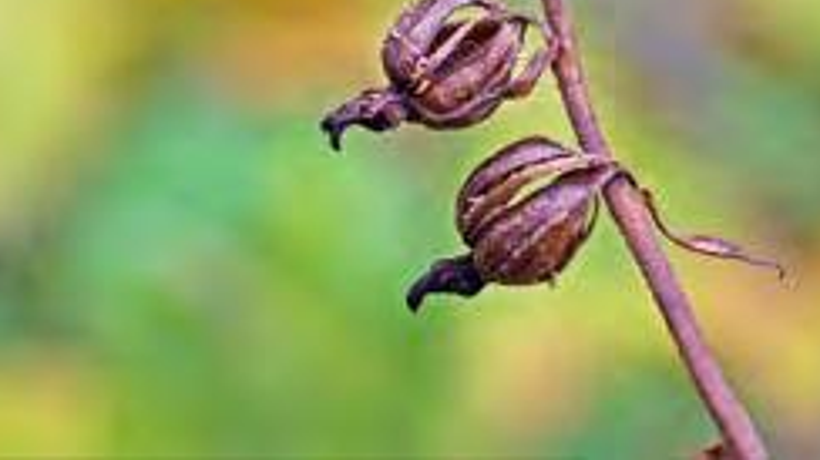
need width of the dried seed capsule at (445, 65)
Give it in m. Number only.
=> 0.009
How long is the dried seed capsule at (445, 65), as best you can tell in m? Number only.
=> 0.015
